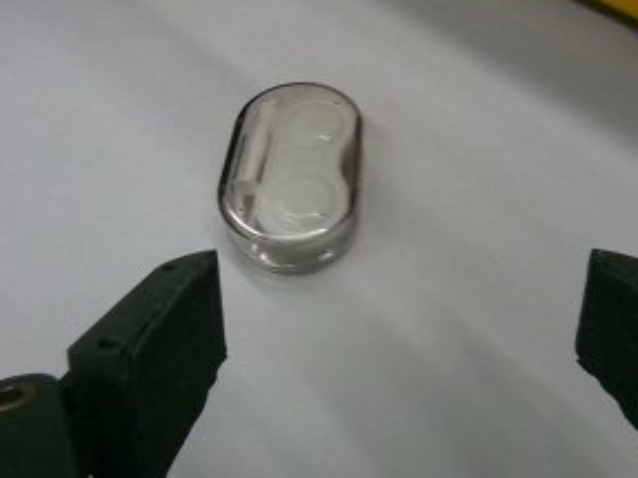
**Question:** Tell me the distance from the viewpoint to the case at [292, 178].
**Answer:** 13.9 cm

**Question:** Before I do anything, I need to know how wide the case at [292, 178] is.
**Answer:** 4.0 cm

